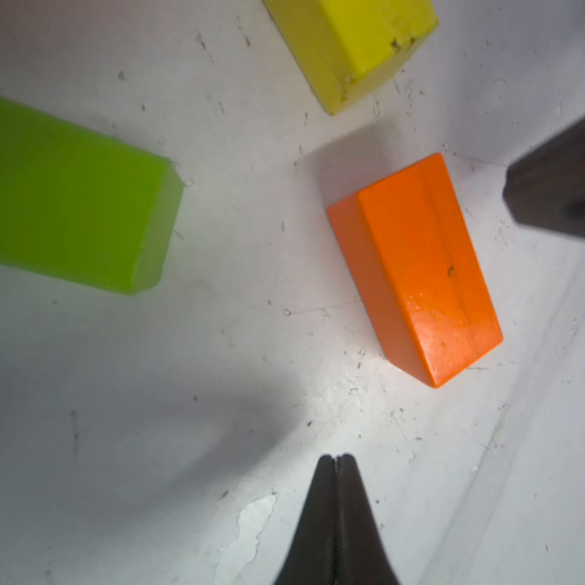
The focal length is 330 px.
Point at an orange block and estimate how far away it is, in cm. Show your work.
Location: (400, 230)
Edges: (382, 180), (460, 371)
Size in the image = √((460 - 382)² + (371 - 180)²) = 206 px
Physical size ≈ 5.8 cm
Depth = focal length × physical size / size in the image = 330 × 5.8 / 206 = 9.3 cm
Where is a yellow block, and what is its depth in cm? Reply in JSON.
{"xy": [352, 41], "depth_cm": 8.6}
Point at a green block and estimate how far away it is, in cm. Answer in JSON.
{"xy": [4, 185], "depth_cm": 6.4}
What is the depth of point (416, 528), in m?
0.137
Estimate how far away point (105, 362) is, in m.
0.097
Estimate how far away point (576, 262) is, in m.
0.156
